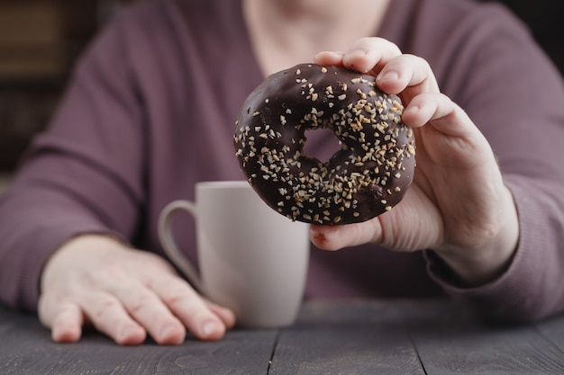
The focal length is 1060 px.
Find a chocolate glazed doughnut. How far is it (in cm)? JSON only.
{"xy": [350, 168], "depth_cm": 56.7}
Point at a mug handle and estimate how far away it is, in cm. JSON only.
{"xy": [171, 243], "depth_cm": 72.7}
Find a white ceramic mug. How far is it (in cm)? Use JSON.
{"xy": [243, 253], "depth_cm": 66.9}
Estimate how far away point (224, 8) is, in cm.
91.8
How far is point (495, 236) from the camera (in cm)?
63.4
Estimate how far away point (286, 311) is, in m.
0.687
